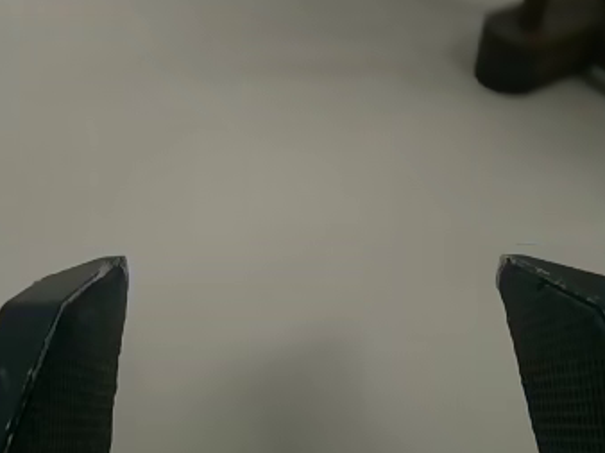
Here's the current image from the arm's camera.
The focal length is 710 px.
* **relative depth the spot at pixel (x=324, y=446) wrt the spot at pixel (x=56, y=292):** 3.7cm
* **estimated depth of the spot at pixel (x=88, y=289):** 8.3cm
* **larger camera distance the spot at pixel (x=539, y=27) or the spot at pixel (x=104, y=328):** the spot at pixel (x=539, y=27)
